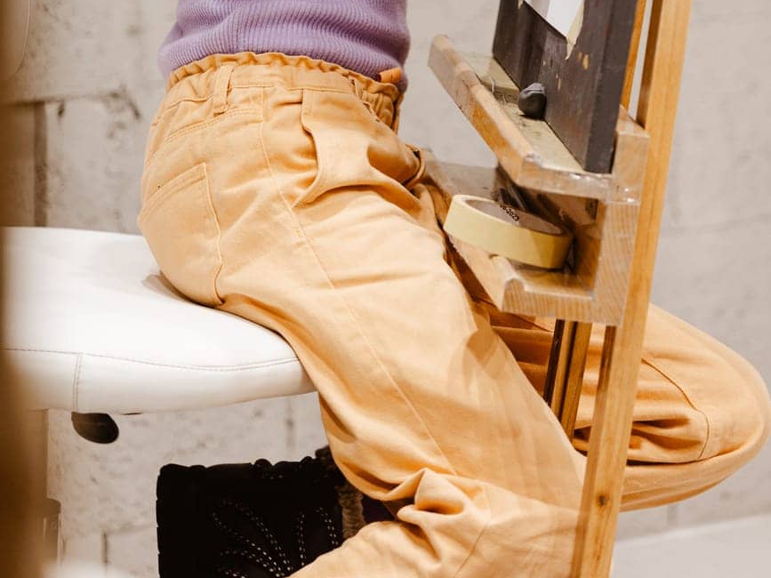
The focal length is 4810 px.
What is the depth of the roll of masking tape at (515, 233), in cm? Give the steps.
Opposite edges: (446, 211), (568, 254)
Actual size ≈ 9.4 cm
Apparent size = √((568 - 446)² + (254 - 211)²) = 129 px
Depth = focal length × actual size / apparent size = 4810 × 9.4 / 129 = 350.5 cm
